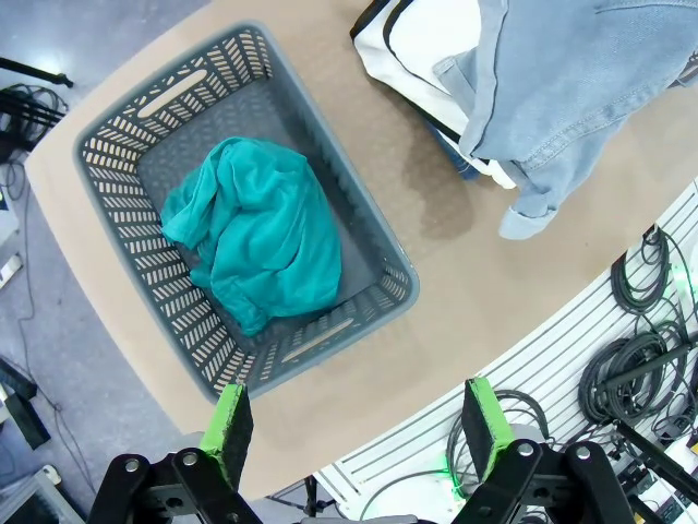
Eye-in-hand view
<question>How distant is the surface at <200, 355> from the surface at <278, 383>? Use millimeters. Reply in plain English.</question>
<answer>A straight line from the surface at <278, 383> to the surface at <200, 355> would be 88mm long.</answer>
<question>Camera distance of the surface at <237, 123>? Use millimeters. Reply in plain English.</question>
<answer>Relative to the camera, the surface at <237, 123> sits at a depth of 431mm.</answer>
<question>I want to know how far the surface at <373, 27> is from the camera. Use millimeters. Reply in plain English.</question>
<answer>From the look of it, the surface at <373, 27> is 382mm from the camera.</answer>
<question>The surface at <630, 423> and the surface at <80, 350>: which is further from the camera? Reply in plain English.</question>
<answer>In terms of distance to the camera, between the surface at <630, 423> and the surface at <80, 350> the larger belongs to the surface at <80, 350>.</answer>
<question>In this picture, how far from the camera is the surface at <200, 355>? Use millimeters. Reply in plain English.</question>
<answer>In this image, the depth of the surface at <200, 355> is roughly 362mm.</answer>
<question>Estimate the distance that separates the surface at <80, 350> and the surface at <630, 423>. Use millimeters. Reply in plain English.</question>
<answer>The distance of the surface at <80, 350> from the surface at <630, 423> is about 1814mm.</answer>
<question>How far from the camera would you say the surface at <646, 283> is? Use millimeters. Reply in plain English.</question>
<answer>Looking through the camera, the surface at <646, 283> is about 632mm away.</answer>
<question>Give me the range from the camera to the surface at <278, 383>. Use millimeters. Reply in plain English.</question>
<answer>Along the camera's viewing axis, the surface at <278, 383> is 340mm out.</answer>
